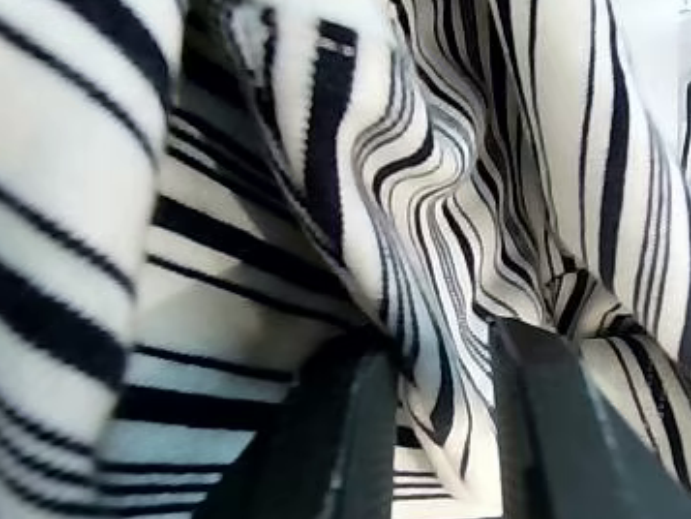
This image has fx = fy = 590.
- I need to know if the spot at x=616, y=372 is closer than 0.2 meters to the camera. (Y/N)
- Y
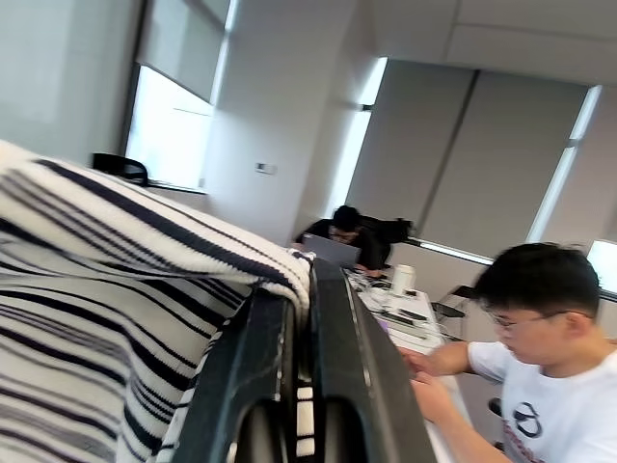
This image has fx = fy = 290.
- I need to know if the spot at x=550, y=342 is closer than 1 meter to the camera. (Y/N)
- Y
